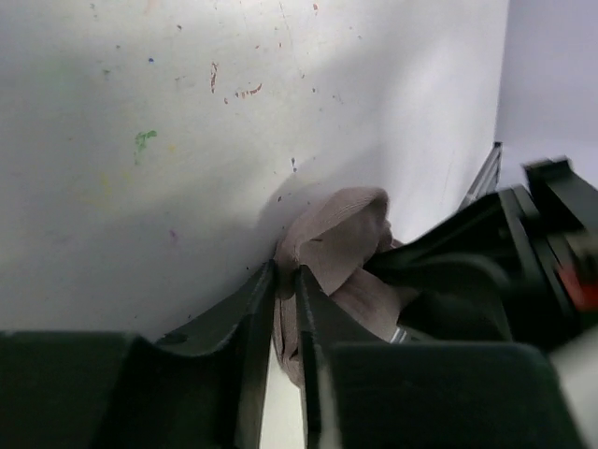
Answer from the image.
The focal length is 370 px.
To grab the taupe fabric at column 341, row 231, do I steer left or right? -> Right
